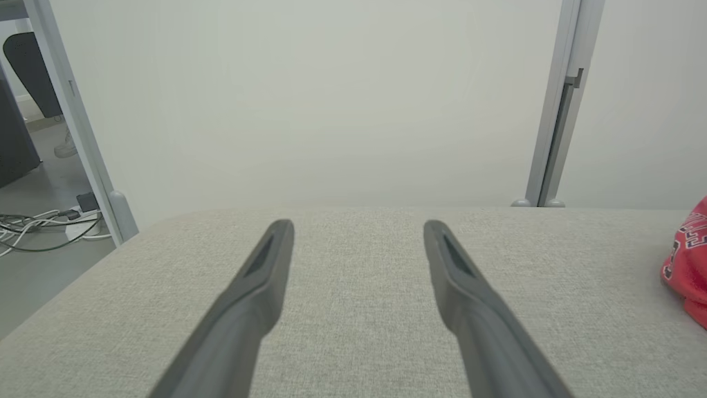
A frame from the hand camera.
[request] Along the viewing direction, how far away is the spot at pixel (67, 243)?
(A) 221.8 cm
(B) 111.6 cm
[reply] B
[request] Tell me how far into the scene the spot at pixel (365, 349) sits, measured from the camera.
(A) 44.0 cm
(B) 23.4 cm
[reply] B
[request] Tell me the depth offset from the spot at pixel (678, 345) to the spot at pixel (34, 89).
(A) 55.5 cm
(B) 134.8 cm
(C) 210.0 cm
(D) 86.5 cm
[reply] B
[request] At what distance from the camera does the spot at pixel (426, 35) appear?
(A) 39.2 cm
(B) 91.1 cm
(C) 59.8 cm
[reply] C
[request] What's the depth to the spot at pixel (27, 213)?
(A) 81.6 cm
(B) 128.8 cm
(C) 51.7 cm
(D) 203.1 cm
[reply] B
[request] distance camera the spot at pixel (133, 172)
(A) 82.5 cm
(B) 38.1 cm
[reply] A
